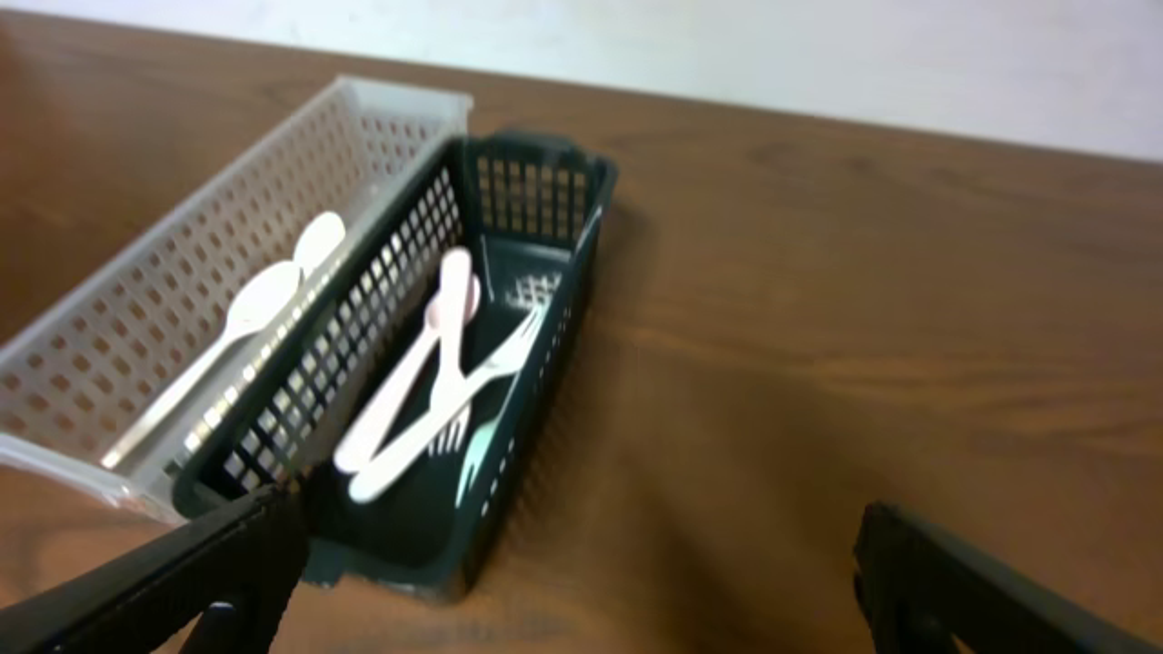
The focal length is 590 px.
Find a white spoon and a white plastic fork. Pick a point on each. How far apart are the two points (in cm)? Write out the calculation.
White spoon: pixel (313, 238), depth ~ 44.3 cm
White plastic fork: pixel (377, 475), depth ~ 33.1 cm
Difference in the image plane ~ 17.2 cm
Depth difference = 44.3 - 33.1 = 11.2 cm
Total distance = sqrt(difference in the image plane**2 + depth difference**2) = sqrt(17.2**2 + 11.2**2) = 20.5 cm
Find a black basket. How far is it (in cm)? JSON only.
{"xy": [506, 197], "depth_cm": 43.6}
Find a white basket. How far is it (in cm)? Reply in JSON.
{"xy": [111, 344], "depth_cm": 33.3}
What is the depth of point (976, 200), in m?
0.505
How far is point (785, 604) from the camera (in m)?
0.292
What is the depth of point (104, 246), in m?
0.476
